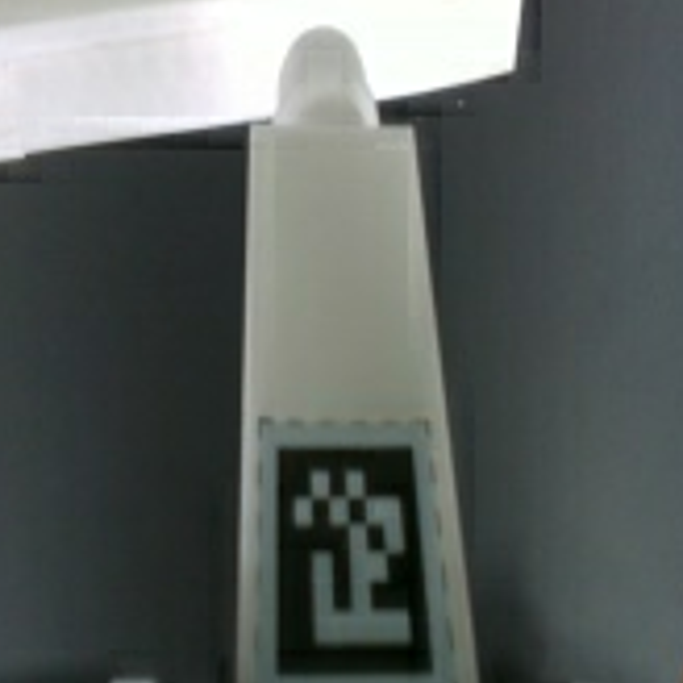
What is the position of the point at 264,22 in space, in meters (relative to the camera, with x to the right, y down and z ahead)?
(-0.026, -0.059, 0.219)

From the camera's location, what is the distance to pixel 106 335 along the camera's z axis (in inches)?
11.92

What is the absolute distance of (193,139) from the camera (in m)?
0.267

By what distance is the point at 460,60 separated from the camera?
0.762 feet

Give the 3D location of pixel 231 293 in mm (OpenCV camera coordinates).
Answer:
(-51, -12, 299)

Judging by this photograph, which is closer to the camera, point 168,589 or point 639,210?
point 639,210

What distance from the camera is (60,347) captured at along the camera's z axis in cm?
30.3

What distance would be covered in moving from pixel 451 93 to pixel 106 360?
0.172 metres

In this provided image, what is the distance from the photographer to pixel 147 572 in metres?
0.373

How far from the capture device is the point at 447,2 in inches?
8.81

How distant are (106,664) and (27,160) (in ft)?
0.692

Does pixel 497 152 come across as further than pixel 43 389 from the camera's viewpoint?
No

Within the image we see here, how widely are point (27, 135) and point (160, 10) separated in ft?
0.183

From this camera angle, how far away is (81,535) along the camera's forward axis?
0.356 metres

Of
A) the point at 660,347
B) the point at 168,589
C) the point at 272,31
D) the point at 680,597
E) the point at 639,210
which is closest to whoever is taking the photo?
the point at 272,31

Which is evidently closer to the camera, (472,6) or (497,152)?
(472,6)

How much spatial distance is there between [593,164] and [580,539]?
0.152m

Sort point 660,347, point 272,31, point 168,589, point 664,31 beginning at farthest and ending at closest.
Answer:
point 168,589, point 660,347, point 664,31, point 272,31

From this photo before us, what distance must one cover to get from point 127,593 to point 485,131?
249mm

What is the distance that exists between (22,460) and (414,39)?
232mm

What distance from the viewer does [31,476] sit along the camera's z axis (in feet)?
1.097

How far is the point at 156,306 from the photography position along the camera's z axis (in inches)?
11.75

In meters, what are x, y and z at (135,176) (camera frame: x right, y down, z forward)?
(-0.086, -0.038, 0.272)
